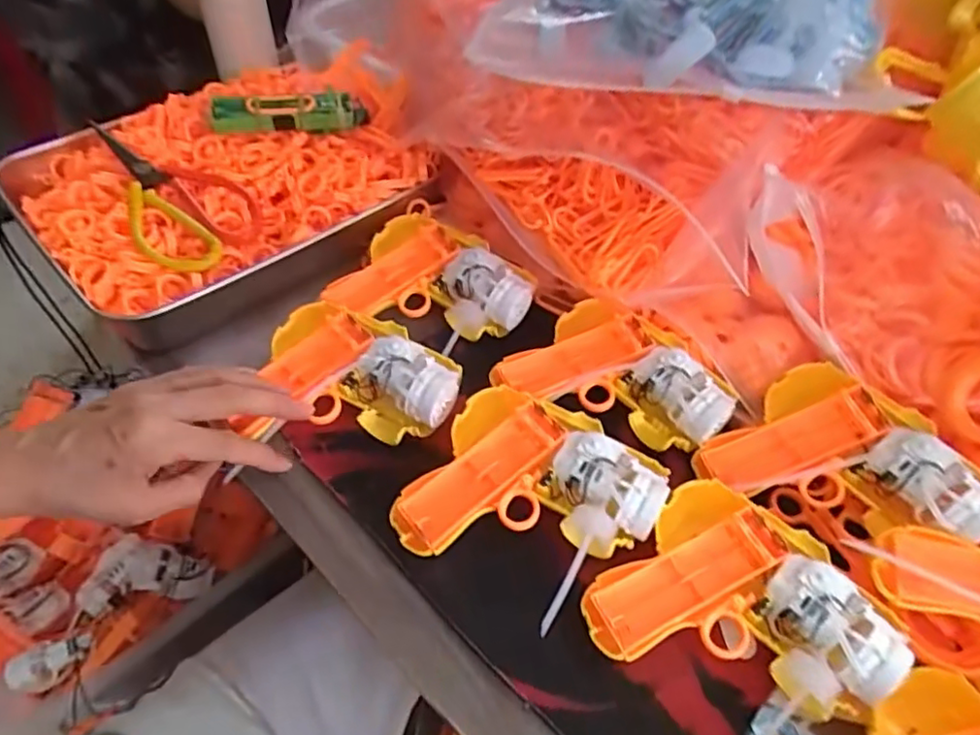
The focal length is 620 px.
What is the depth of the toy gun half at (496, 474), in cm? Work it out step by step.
Edges: (458, 414), (645, 541)
Real size parallel to the image plane ≈ 13.5 cm
Size in pixels = √((645 - 458)² + (541 - 414)²) = 226 px
Depth = focal length × real size / size in pixels = 620 × 13.5 / 226 = 37.0 cm
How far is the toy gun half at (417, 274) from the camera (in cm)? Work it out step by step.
Edges: (374, 237), (513, 330)
Real size parallel to the image plane ≈ 13.1 cm
Size in pixels = √((513 - 374)² + (330 - 237)²) = 167 px
Depth = focal length × real size / size in pixels = 620 × 13.1 / 167 = 48.6 cm
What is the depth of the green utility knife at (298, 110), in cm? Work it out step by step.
Edges: (208, 110), (367, 110)
Real size parallel to the image plane ≈ 13.0 cm
Size in pixels = 367 - 208 = 159 px
Depth = focal length × real size / size in pixels = 620 × 13.0 / 159 = 50.7 cm
